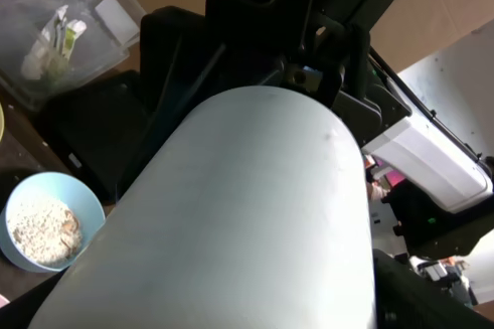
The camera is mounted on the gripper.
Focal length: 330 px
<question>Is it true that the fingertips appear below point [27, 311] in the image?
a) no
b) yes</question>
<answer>a)</answer>
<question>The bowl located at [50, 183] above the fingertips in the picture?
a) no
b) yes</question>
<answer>b)</answer>
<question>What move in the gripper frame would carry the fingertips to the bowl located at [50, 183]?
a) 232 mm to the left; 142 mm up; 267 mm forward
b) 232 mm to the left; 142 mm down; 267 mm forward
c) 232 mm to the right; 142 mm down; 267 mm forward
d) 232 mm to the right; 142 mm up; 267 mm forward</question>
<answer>b)</answer>
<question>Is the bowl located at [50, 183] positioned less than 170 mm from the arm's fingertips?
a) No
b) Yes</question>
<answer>a)</answer>
